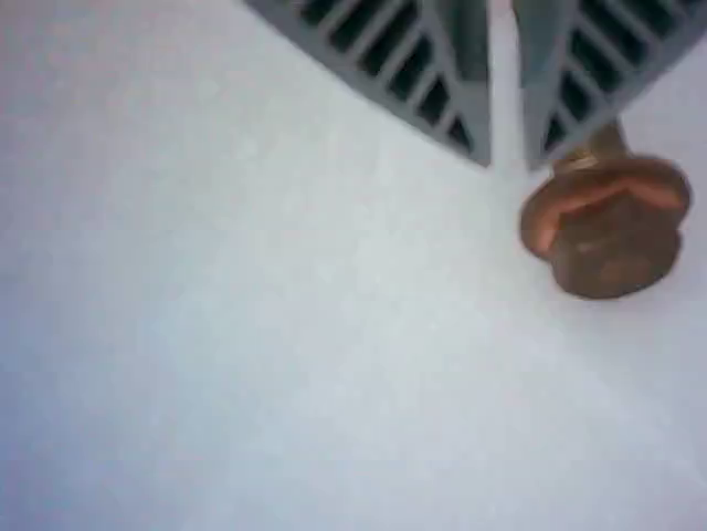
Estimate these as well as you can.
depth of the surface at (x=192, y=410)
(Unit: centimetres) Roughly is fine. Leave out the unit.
16
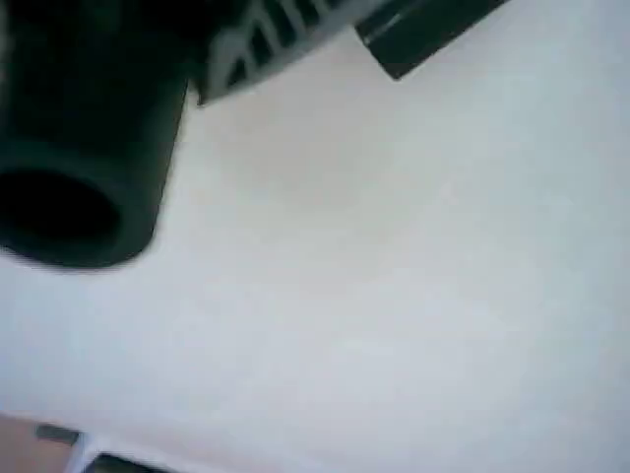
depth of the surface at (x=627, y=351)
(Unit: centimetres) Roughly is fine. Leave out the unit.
23
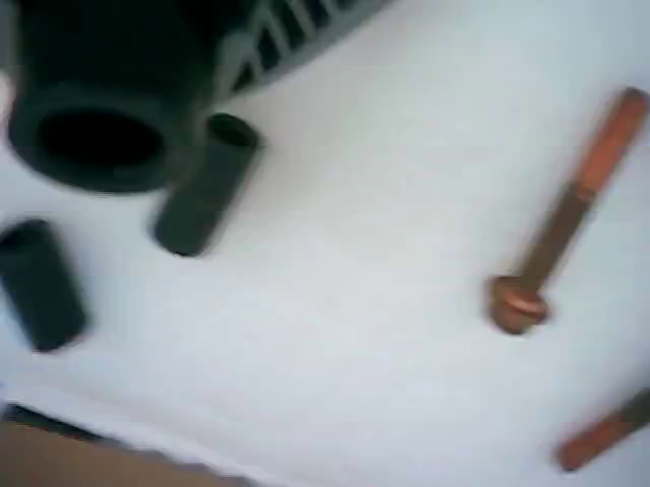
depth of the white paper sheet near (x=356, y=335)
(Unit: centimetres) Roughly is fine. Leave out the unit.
19
